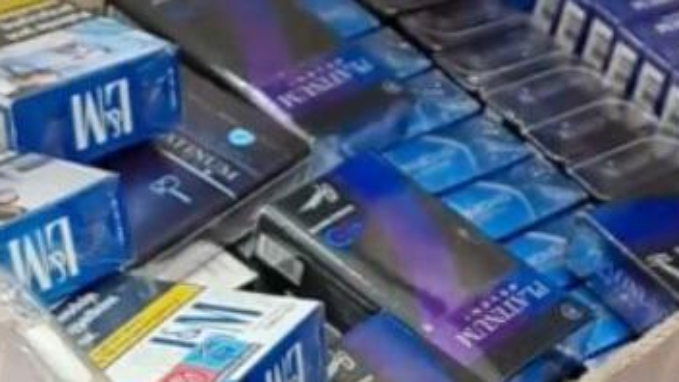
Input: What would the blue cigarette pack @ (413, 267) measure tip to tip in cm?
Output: 9.7 centimetres
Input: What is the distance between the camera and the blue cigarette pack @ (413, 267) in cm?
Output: 84.2 centimetres
